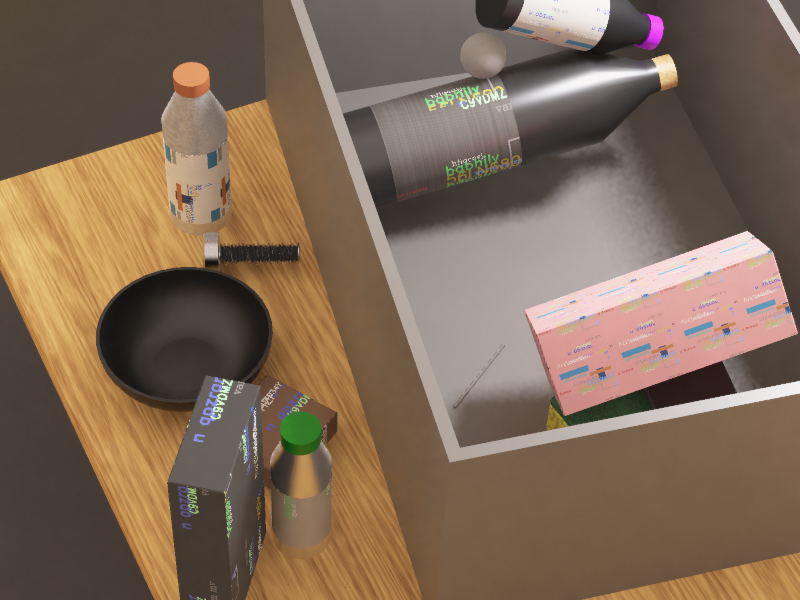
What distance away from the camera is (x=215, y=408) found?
123.2cm

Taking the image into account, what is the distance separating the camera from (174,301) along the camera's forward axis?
1.516m

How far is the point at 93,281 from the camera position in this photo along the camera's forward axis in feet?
5.093

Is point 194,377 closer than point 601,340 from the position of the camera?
No

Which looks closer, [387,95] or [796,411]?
[796,411]

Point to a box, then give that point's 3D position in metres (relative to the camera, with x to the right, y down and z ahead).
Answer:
(661, 322), at (0.202, 0.017, 1.371)

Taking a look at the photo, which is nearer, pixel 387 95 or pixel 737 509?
pixel 737 509

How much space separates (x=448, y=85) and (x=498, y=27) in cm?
8.2

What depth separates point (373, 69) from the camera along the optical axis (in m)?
1.705

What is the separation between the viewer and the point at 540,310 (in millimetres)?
1426

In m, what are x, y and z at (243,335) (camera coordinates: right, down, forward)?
(-0.132, 0.030, 1.502)

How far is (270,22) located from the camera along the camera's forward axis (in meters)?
1.598

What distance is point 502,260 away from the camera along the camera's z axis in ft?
5.190

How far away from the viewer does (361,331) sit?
141.5cm

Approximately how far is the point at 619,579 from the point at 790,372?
0.274 metres

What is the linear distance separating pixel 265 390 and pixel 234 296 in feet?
0.336

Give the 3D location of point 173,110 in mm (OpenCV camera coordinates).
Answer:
(-191, -160, 1499)

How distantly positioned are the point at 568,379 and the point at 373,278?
17.8 cm
